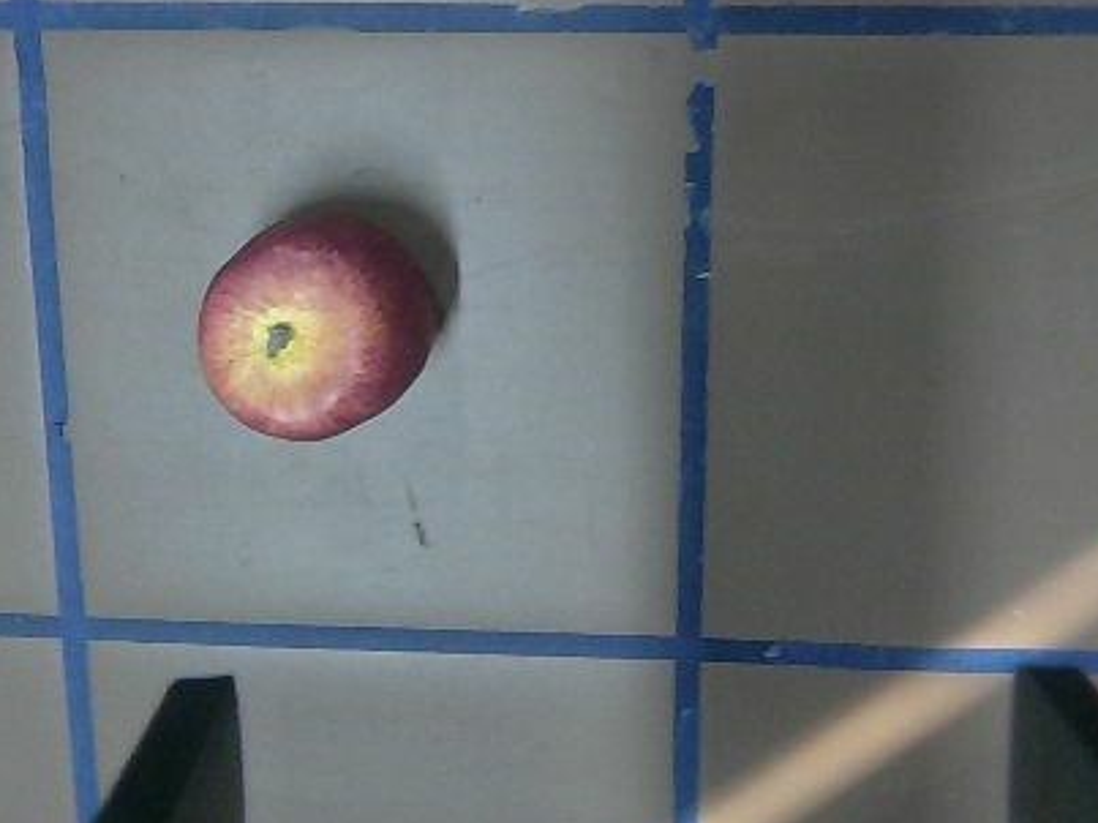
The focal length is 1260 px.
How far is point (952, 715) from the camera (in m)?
0.486
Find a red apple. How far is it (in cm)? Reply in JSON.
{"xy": [322, 314], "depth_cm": 40.7}
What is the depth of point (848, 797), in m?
0.496
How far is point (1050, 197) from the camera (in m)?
0.443
